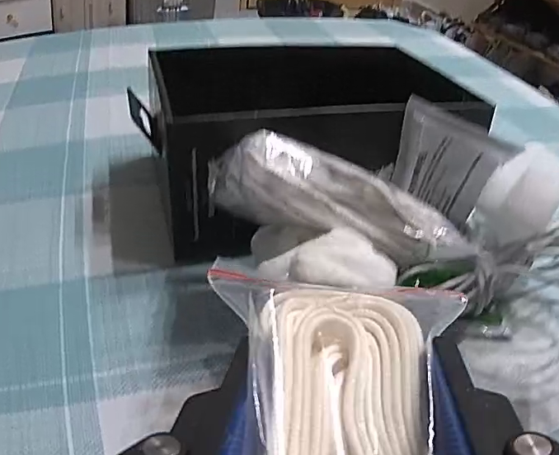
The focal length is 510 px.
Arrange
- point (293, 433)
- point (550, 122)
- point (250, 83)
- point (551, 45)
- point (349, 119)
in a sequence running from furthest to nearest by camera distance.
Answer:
1. point (551, 45)
2. point (550, 122)
3. point (250, 83)
4. point (349, 119)
5. point (293, 433)

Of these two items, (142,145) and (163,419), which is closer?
(163,419)

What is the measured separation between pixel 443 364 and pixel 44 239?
0.752 ft

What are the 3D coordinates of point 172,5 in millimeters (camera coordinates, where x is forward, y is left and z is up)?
(1789, 430, 841)

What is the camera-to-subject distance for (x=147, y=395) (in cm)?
19.0

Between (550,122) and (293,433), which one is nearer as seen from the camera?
(293,433)

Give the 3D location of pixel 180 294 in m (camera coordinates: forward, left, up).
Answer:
(0.237, 0.048, -0.032)

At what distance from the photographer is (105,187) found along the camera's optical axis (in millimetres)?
303

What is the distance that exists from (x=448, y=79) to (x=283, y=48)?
110 mm

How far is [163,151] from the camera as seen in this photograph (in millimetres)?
224

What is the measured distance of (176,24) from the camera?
1.978ft

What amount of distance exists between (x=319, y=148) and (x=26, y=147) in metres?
0.230

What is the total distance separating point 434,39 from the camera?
2.134 ft

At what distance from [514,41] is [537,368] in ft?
5.717

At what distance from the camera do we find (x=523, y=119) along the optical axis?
0.450 meters

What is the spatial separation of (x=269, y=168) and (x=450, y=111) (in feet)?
0.374

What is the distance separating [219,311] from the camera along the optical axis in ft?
0.755

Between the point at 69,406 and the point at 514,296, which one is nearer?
the point at 69,406

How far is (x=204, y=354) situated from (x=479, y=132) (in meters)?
0.168

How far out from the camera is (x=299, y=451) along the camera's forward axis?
0.319ft

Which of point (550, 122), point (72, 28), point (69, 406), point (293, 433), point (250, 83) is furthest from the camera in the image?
point (72, 28)

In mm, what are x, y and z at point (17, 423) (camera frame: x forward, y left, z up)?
(171, 106, -76)

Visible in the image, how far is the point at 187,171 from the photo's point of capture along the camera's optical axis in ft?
0.729
